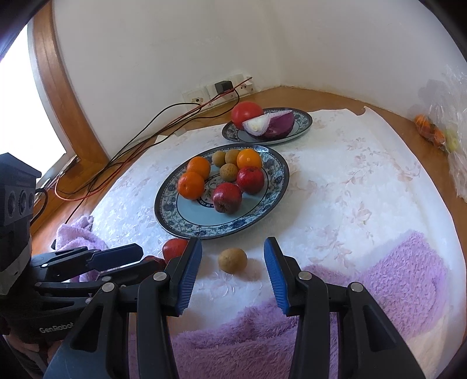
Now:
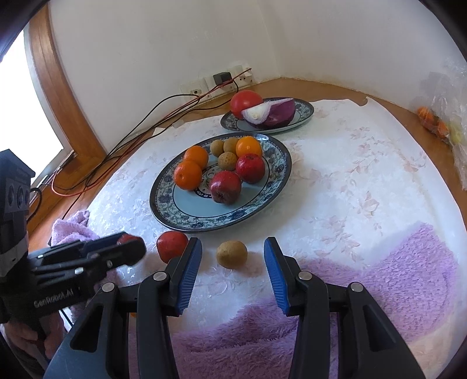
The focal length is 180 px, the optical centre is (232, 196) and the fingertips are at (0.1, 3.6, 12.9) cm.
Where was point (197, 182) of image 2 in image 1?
[200, 192]
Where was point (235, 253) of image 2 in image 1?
[236, 259]
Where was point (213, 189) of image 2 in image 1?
[216, 200]
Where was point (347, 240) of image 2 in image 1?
[340, 248]
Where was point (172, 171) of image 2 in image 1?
[175, 180]
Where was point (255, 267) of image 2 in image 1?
[253, 273]
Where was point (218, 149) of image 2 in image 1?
[220, 160]
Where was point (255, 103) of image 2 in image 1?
[256, 115]
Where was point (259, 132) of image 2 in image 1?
[259, 144]
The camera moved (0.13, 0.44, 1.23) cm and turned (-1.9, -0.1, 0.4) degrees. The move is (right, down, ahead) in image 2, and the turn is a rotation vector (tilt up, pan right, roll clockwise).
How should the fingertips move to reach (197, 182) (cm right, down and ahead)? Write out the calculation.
Match in image 1: (200, 192)
Lens distortion: small
With the camera's turn undone = (200, 192) rotated by (1.9, 0.1, -0.4) degrees = (200, 186)
Shift in y = 186 - 182 = 4 px, too small to triangulate
Depth by eye: about 20.5 cm
Right of the camera: about -4.1 cm
Down from the camera: about -1.7 cm
From the fingertips = (right, down, depth) - fingertips = (-4.1, -1.7, 20.5) - (0.1, 3.6, 12.9) = (-4.2, -5.3, 7.6) cm
Would the fingertips close on that exact spot? no
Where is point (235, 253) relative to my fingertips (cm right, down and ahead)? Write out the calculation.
Match in image 1: (236, 259)
Lens distortion: small
With the camera's turn undone = (236, 259) rotated by (1.9, 0.1, -0.4) degrees = (237, 252)
Shift in x = 237 - 235 = 2 px, too small to triangulate
Depth by eye: about 12.7 cm
Right of the camera = (x - centre x) * depth / focal length = (235 - 232) * 12.7 / 180 = 0.2 cm
Down from the camera = (y - centre y) * depth / focal length = (253 - 196) * 12.7 / 180 = 4.0 cm
From the fingertips = (right, down, depth) - fingertips = (0.2, 4.0, 12.7) - (0.1, 3.6, 12.9) = (0.1, 0.4, -0.2) cm
Would the fingertips close on that exact spot? yes
